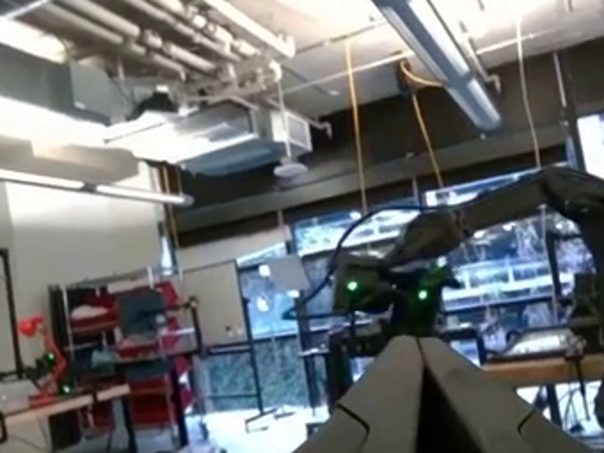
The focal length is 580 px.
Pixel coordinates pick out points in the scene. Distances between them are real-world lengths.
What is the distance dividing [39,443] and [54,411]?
0.656 m

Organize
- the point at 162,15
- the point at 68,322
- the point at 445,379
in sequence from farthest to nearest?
1. the point at 68,322
2. the point at 162,15
3. the point at 445,379

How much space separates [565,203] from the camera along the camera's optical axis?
2.279ft

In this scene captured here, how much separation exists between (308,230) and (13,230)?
238.6 centimetres

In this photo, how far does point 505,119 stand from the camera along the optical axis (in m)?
4.793

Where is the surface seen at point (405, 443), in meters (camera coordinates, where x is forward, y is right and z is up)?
(0.065, 0.012, -0.025)

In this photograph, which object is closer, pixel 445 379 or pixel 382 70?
pixel 445 379

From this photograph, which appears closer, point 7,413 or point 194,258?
point 7,413

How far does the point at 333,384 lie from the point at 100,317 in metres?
2.064

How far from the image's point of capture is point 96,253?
207.40 inches

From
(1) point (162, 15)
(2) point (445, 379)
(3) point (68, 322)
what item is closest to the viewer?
(2) point (445, 379)

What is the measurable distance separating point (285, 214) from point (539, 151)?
2.334m

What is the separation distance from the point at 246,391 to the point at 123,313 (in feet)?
4.154

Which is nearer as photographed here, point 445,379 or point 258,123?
point 445,379

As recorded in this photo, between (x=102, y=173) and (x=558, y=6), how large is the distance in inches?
156.34

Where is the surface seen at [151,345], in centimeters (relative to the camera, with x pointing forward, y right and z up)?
(432.3, -109.0, -88.1)

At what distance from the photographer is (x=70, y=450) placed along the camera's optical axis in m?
3.473

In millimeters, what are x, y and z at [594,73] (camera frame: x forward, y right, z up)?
(4552, 2395, 1256)

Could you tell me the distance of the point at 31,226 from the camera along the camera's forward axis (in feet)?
16.039

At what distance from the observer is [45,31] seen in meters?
3.810

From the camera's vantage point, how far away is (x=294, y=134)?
17.194 feet

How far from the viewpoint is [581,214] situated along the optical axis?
708 mm

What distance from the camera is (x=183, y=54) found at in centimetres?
418.4
